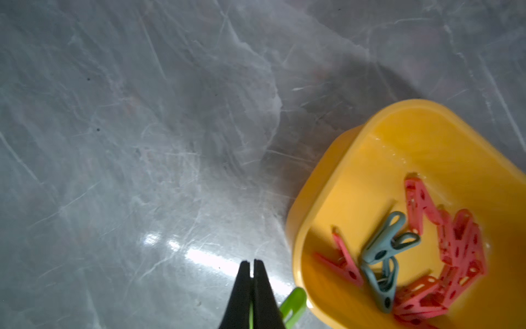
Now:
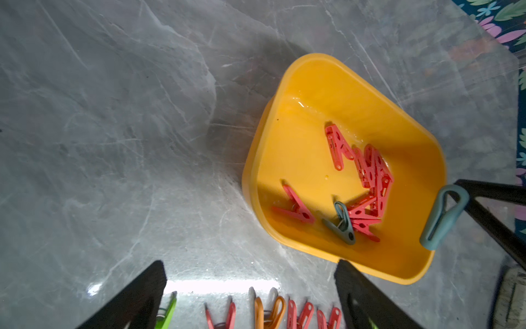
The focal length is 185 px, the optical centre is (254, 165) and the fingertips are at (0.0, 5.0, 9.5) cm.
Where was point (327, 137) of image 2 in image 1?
[406, 192]
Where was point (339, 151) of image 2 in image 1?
[420, 212]
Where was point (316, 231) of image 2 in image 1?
[355, 291]
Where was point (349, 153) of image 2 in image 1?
[433, 216]
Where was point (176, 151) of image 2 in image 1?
[228, 172]
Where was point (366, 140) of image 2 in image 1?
[463, 204]
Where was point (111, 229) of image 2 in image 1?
[161, 230]
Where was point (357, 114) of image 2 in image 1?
[458, 171]
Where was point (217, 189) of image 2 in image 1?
[260, 218]
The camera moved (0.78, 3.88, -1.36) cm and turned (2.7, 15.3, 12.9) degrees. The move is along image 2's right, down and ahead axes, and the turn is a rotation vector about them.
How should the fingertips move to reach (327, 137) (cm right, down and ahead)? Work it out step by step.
Same point in image 1: (406, 192)
Lens distortion: small, but non-square pixels can throw off triangulation
Depth ≈ 24.2 cm
Right of the camera ≈ 9.6 cm
Down from the camera ≈ -3.5 cm
Offset = (right, down, depth) - fingertips = (9.6, -3.5, 24.2) - (0.0, 5.0, 9.5) = (9.6, -8.5, 14.7) cm
If I closed now, would that point be between the fingertips? no
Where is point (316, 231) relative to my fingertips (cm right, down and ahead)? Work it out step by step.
Same point in image 1: (355, 291)
Lens distortion: small
With the camera's turn undone = (355, 291) rotated by (-2.7, -15.3, -12.9) degrees = (323, 270)
Shift in y = 270 - 231 = 39 px
Pixels from centre = 270 - 165 = 105 px
Depth = (focal length · move down - pixels from centre · move ahead) / shift = (185 · 3.88 - 105 · (-1.36)) / 39 = (717.8 - (-142.8)) / 39 = 860.6 / 39 = 22.1 cm
Right of the camera ≈ 7.4 cm
Down from the camera ≈ 7.4 cm
Offset = (right, down, depth) - fingertips = (7.4, 7.4, 22.1) - (0.0, 5.0, 9.5) = (7.4, 2.4, 12.6) cm
If I closed now, would that point be between the fingertips? no
